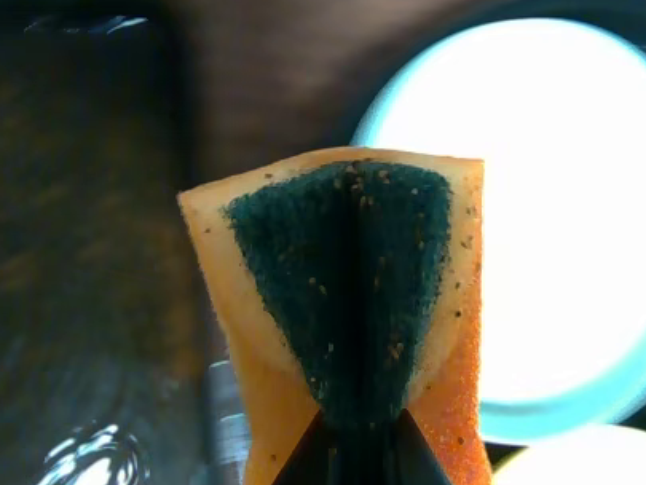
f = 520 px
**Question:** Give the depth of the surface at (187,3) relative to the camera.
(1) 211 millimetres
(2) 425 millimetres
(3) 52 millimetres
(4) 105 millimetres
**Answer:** (1) 211 millimetres

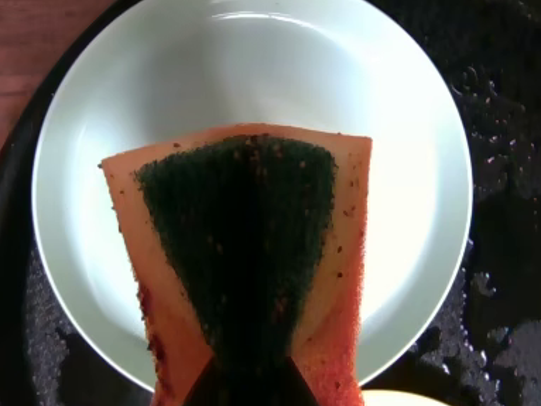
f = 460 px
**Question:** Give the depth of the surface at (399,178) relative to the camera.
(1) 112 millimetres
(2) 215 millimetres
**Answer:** (2) 215 millimetres

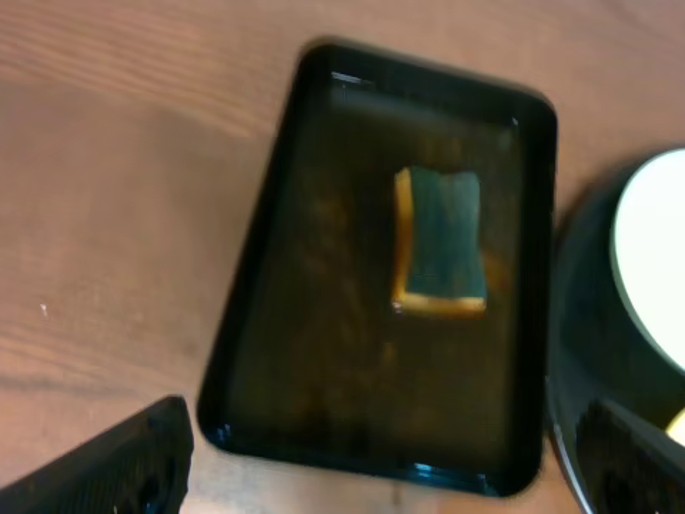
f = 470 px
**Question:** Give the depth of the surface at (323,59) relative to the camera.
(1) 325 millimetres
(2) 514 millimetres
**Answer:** (1) 325 millimetres

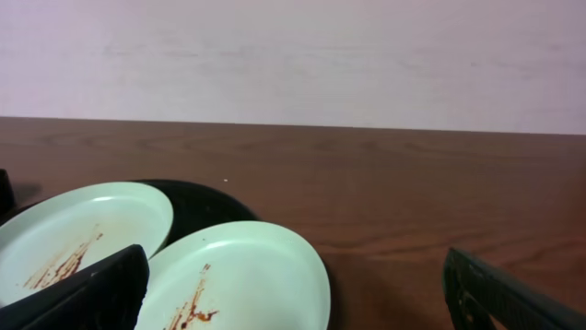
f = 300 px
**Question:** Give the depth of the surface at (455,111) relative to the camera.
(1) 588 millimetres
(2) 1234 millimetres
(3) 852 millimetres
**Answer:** (1) 588 millimetres

